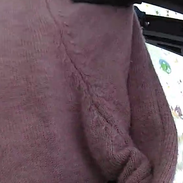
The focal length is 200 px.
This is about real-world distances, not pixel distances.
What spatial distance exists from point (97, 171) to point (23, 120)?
2.36 inches

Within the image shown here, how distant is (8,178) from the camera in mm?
109

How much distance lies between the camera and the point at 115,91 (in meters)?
0.129

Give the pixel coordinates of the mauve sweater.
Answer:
(7, 114)

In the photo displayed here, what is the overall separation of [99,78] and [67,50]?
1.49 inches

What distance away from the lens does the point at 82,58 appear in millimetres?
147

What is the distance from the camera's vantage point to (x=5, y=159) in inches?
4.48

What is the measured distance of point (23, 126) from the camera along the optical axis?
125mm

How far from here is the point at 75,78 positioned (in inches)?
5.63

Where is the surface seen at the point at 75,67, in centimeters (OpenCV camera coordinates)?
(-1.2, -1.8, 14.5)

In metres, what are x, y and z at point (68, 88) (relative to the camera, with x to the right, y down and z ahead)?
(-0.016, -0.002, 0.142)

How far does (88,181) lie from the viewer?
0.117 metres

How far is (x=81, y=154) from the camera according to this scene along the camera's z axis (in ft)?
0.408
